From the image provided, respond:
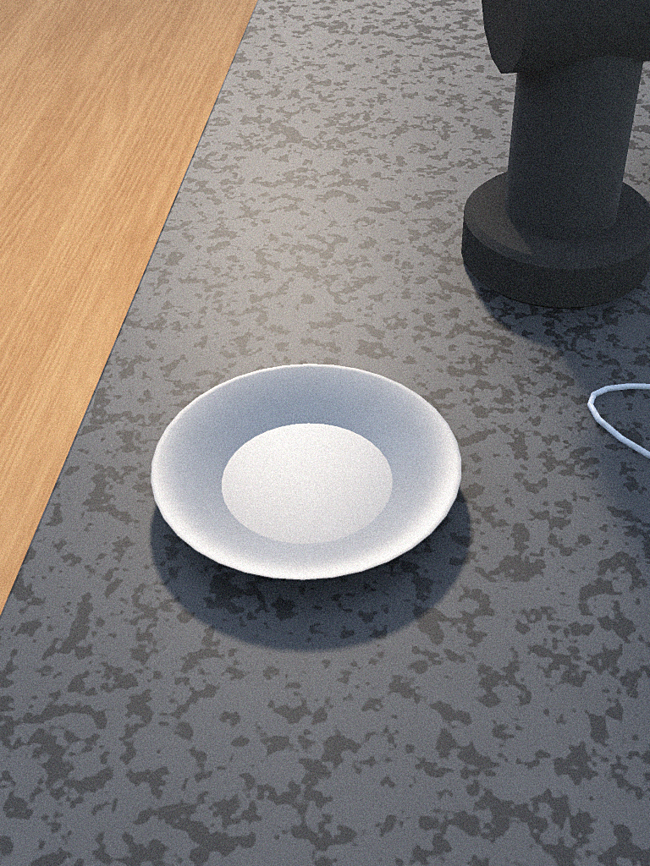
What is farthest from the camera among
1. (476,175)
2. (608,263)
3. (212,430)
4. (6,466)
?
(6,466)

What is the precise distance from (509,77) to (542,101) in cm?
31.0

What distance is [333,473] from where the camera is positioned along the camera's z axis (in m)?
0.58

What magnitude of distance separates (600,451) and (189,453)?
0.21m

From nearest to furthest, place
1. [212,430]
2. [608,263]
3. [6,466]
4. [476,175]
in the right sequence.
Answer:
[212,430] < [608,263] < [476,175] < [6,466]

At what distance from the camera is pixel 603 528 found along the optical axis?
1.814 ft

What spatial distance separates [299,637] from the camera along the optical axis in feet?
1.67

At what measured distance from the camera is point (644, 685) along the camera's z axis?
0.48 m

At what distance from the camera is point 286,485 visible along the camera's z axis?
22.55 inches

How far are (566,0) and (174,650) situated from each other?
0.37m

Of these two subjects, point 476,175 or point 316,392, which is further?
point 476,175

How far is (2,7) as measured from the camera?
2803 millimetres

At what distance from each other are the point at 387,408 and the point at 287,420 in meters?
0.05

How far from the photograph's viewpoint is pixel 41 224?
2057 mm

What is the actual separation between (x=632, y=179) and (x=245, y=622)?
1.501ft

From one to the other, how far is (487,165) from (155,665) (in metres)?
0.47

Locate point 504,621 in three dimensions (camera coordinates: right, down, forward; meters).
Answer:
(0.080, 0.084, 0.512)

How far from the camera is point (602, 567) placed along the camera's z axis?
53.5 cm

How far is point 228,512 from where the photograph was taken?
22.02 inches

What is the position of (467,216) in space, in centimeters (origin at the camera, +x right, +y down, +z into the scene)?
(8.8, -13.3, 70.3)

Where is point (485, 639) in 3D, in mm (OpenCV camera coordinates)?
(71, 91, 505)

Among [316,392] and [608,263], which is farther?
[608,263]

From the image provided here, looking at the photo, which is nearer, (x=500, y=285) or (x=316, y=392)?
(x=316, y=392)
